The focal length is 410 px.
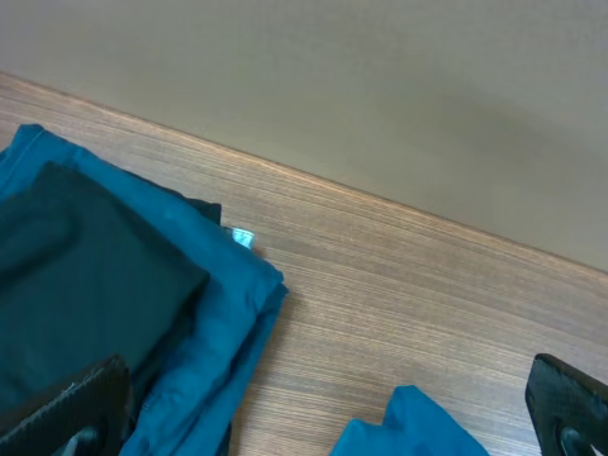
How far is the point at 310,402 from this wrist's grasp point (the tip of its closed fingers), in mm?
338

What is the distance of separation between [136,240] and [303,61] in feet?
0.65

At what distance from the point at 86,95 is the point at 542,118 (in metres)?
0.48

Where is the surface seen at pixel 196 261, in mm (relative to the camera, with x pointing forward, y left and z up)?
(348, 88, -28)

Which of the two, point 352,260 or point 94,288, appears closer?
point 94,288

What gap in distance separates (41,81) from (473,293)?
562 millimetres

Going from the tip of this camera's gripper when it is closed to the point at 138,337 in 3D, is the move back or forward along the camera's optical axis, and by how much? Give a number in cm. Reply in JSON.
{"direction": "forward", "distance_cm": 20.1}

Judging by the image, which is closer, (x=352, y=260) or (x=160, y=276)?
(x=160, y=276)

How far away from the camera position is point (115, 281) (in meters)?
0.30

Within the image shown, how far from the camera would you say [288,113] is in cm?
41.7

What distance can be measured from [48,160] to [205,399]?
0.782 feet

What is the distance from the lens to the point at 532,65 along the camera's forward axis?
0.29m

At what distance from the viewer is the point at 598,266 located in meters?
0.51

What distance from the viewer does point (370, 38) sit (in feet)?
1.01

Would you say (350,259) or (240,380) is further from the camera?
(350,259)

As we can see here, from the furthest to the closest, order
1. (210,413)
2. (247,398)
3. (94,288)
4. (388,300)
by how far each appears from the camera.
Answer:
(388,300) → (247,398) → (210,413) → (94,288)

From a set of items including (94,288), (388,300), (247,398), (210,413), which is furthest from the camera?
(388,300)

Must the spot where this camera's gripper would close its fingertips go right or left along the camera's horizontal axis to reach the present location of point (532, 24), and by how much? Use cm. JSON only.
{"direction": "right", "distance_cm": 14.6}

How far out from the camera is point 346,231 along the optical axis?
485mm

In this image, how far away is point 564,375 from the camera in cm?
7.8

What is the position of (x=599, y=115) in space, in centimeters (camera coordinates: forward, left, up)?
(30.5, -23.3, 8.8)

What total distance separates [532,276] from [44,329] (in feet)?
1.67

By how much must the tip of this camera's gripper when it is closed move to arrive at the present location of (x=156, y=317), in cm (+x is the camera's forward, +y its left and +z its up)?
(20.6, 11.0, -3.0)

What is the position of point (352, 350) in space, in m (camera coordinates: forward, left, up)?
(0.430, -0.052, -0.129)

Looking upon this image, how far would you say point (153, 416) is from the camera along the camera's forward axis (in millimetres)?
315

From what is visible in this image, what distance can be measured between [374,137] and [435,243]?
166mm

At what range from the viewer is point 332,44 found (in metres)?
0.33
